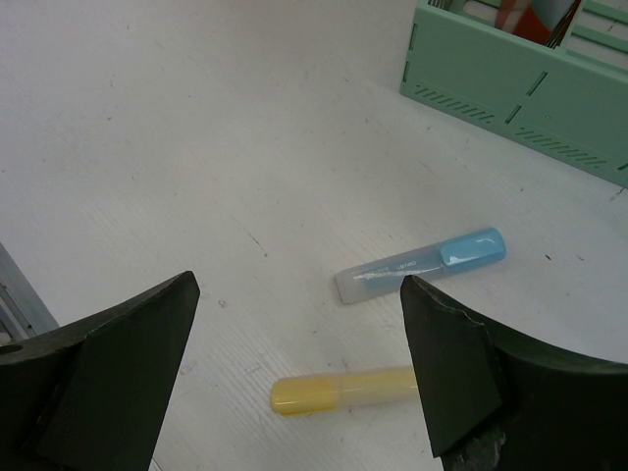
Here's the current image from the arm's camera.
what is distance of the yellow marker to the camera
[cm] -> Approx. 24.5 cm
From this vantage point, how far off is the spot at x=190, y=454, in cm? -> Approx. 26.4 cm
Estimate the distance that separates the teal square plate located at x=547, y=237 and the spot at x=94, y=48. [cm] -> No teal square plate in this image
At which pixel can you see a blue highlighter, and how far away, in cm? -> x=422, y=265, 26.4 cm
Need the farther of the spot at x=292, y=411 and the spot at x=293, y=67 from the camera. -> The spot at x=293, y=67
